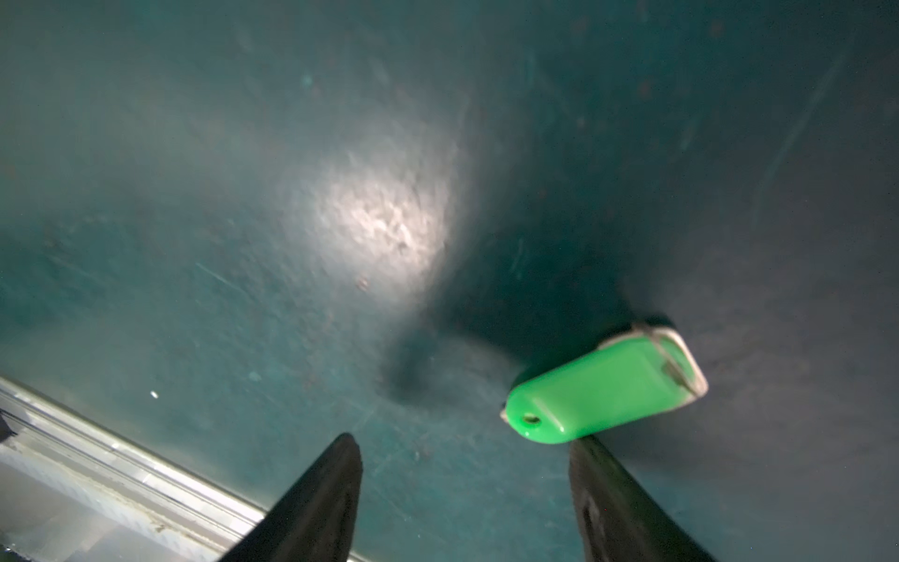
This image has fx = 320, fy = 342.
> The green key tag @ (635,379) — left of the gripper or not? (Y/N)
N.
